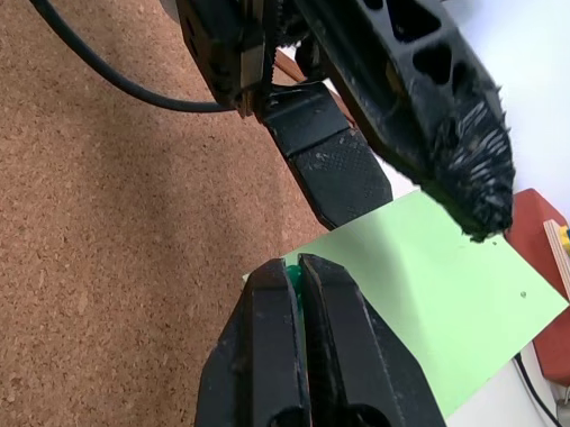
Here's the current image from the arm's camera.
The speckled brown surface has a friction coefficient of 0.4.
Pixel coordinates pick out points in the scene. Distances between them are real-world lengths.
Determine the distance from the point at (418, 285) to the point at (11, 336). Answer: 128 mm.
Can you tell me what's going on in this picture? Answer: A close-up robot's-eye view shows black gripper fingers and other black mechanical parts above a speckled brown cork-like surface, with a pale green sheet and a red object off to the right.
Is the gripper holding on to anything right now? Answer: There seems to be something green pinched between its fingertips, but only a sliver of it shows.
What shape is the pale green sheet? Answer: It looks rectangular, though part of it is hidden.
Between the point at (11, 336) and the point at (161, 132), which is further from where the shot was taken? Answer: The point at (161, 132).
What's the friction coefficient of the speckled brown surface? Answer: Its friction coefficient is 0.4.
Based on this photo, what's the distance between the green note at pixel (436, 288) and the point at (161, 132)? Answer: 159 mm.
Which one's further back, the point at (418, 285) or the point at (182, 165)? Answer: The point at (182, 165).
